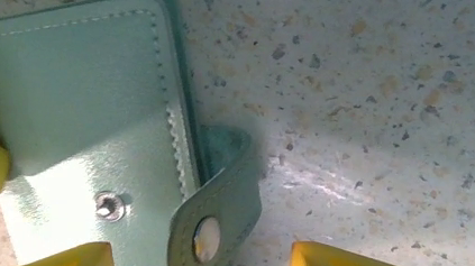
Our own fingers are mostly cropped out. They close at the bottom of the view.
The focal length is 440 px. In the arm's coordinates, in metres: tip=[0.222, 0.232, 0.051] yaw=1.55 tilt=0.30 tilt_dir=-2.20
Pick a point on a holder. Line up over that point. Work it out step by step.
Holder: pixel (81, 108)
Where the gripper would land: (210, 239)
Offset right in the image ≈ -0.043 m
Offset up in the image ≈ 0.023 m
Image right, in the arm's axes = (cos(yaw), sin(yaw)) = (cos(1.55), sin(1.55)) = (0.021, 1.000)
Image up, in the arm's axes = (-sin(yaw), cos(yaw)) = (-1.000, 0.021)
Move = offset right · image right + offset up · image up = -0.043 · (0.021, 1.000) + 0.023 · (-1.000, 0.021) = (-0.024, -0.043) m
New position = tip + move = (0.222, 0.232) + (-0.024, -0.043) = (0.198, 0.189) m
Length of the move = √((-0.024)² + (-0.043)²) = 0.049 m
Lined up before the move (within 0.02 m)? 0.049 ≥ 0.02, so no
